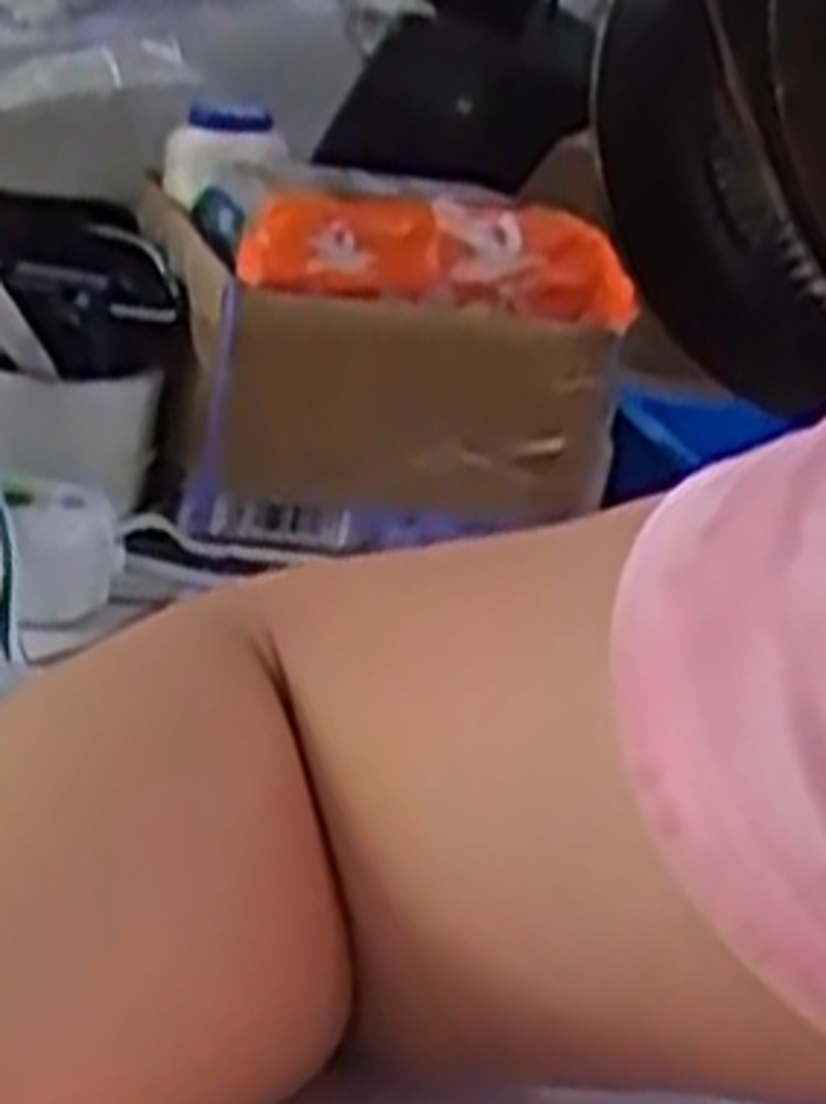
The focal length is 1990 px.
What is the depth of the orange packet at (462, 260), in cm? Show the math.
Opposite edges: (241, 238), (633, 285)
True size: about 12.8 cm
Apparent size = sqrt((633 - 241)^2 + (285 - 238)^2) = 395 px
Distance = focal length * true size / apparent size = 1990 * 12.8 / 395 = 64.5 cm
